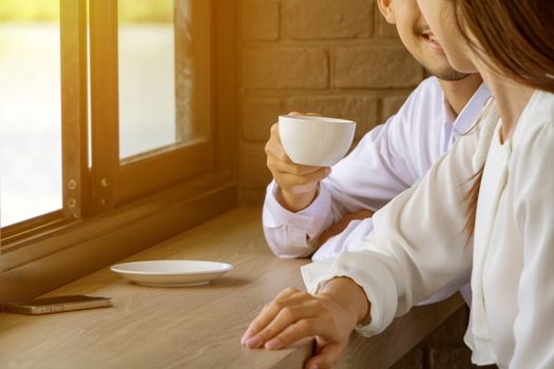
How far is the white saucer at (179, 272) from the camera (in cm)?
235.1
